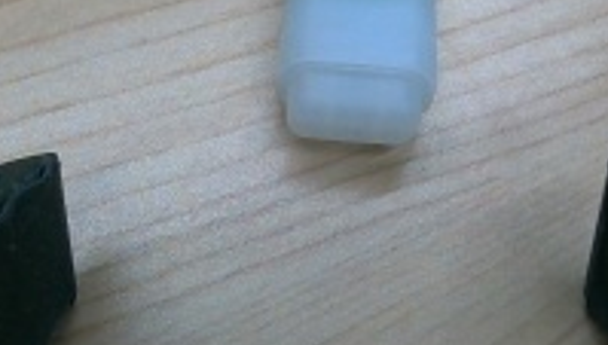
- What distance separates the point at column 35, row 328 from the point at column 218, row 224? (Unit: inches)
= 1.4
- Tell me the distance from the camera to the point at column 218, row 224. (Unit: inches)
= 4.2
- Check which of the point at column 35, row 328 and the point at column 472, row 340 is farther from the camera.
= point at column 472, row 340
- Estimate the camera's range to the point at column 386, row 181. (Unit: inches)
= 4.4
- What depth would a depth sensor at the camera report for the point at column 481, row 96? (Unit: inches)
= 4.7
